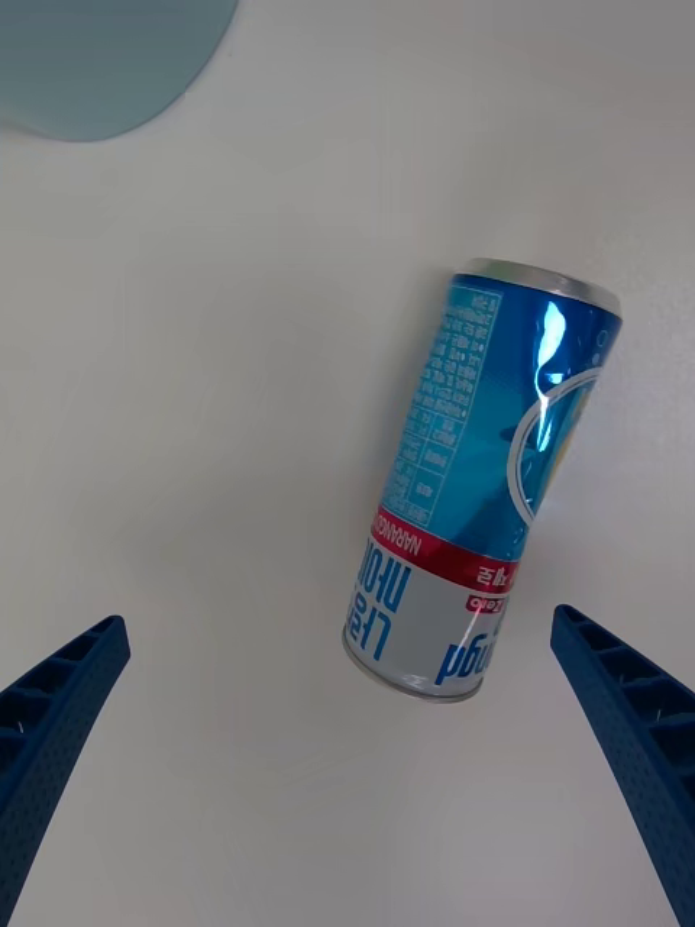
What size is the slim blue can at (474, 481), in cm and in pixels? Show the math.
Real size ≈ 13.0 cm
Edges: (402, 691), (547, 270)
Size in pixels = sqrt((547 - 402)^2 + (691 - 270)^2) = 445 px
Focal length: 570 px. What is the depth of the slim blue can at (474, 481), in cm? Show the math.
Distance = focal length * real size / size in pixels = 570 * 13.0 / 445 = 16.7 cm
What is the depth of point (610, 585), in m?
0.196
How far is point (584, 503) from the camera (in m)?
0.194
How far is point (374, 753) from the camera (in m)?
0.241
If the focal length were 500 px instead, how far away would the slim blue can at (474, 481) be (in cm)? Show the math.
Distance = focal length * real size / size in pixels = 500 * 13.0 / 445 = 14.6 cm
